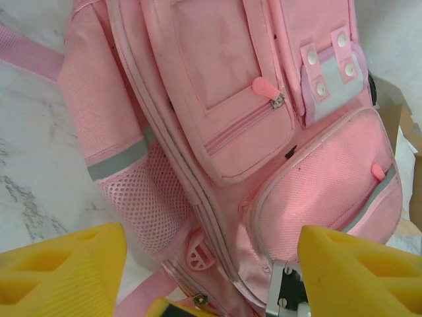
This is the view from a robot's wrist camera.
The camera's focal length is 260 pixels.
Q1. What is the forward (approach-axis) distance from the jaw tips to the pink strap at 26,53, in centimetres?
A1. The gripper's remaining advance to be level with the pink strap at 26,53 is 12.8 centimetres.

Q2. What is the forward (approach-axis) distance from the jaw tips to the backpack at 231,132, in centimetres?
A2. The gripper's remaining advance to be level with the backpack at 231,132 is 12.3 centimetres.

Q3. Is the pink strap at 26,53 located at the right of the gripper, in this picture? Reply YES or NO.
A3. NO

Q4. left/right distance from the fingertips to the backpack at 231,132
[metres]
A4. Compared with the fingertips, the backpack at 231,132 sits off to the side by 0.014 metres right.

